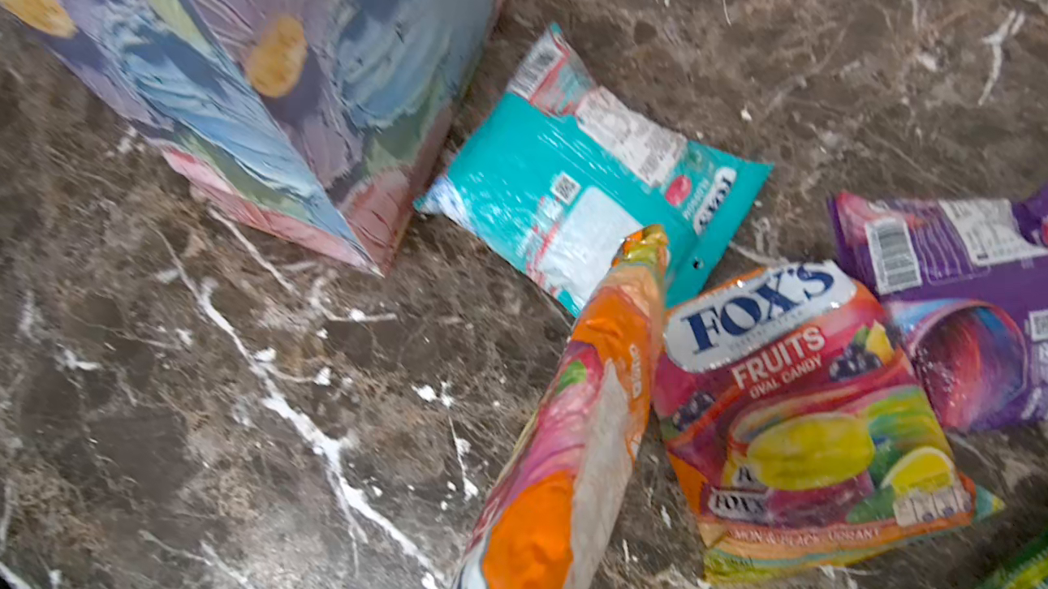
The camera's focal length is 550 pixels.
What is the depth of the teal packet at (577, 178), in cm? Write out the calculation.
True size ~ 14.7 cm
Edges: (488, 119), (713, 268)
Size in the image = sqrt((713 - 488)**2 + (268 - 119)**2) = 270 px
Depth = focal length * true size / size in the image = 550 * 14.7 / 270 = 29.9 cm
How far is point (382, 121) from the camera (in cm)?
25.4
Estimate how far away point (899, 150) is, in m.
0.33
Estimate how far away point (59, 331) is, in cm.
34.1
